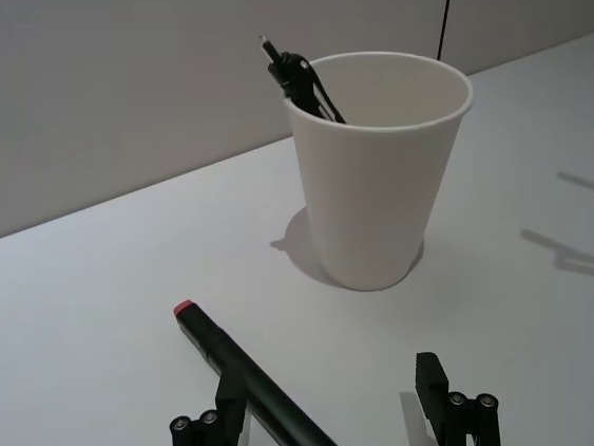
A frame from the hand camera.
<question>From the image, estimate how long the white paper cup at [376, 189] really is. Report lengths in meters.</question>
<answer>0.126m</answer>
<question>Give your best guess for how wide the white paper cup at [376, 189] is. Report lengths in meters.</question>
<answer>0.078m</answer>
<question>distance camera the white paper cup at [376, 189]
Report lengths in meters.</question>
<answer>0.195m</answer>
